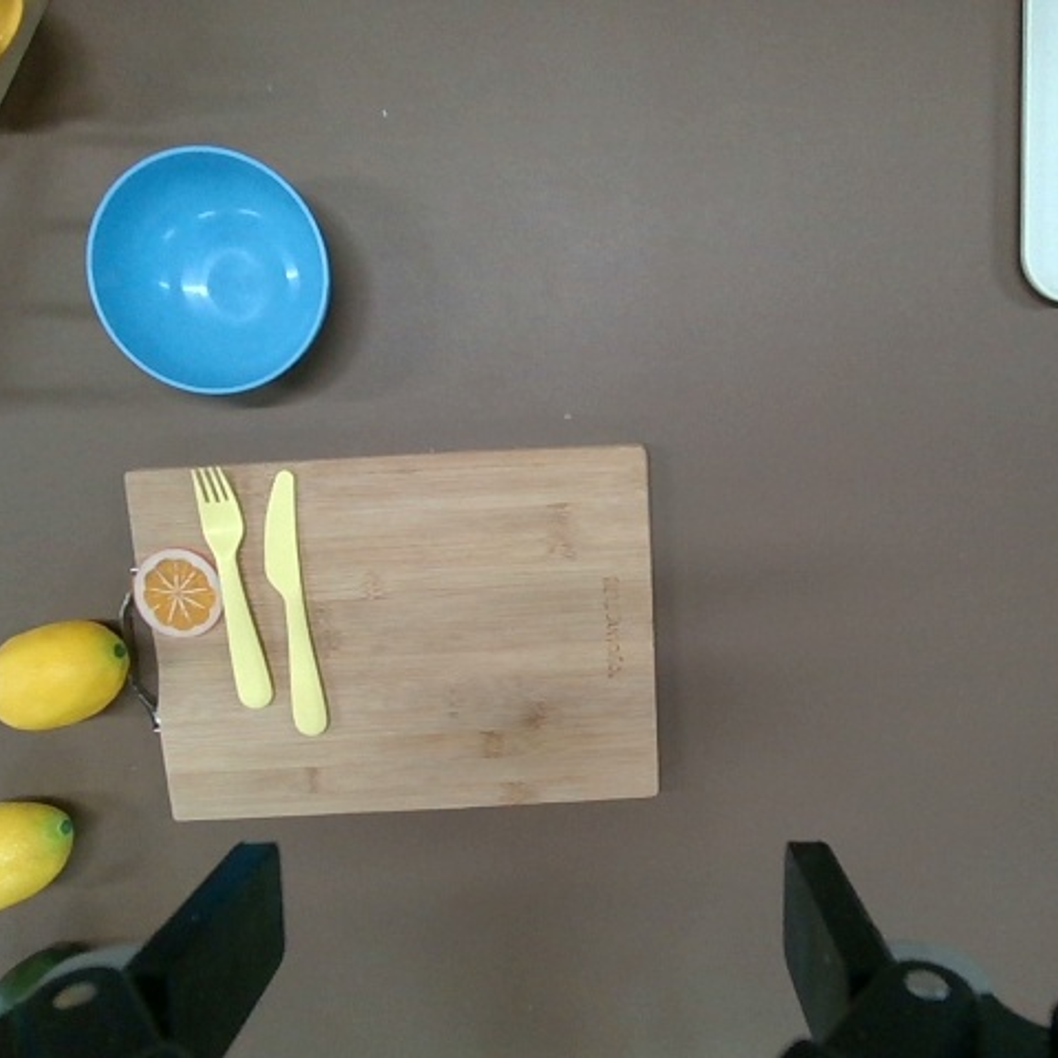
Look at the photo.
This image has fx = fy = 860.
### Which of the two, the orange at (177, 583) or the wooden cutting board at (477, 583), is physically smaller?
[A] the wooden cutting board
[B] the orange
[B]

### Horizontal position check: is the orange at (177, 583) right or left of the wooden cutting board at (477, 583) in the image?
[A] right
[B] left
[B]

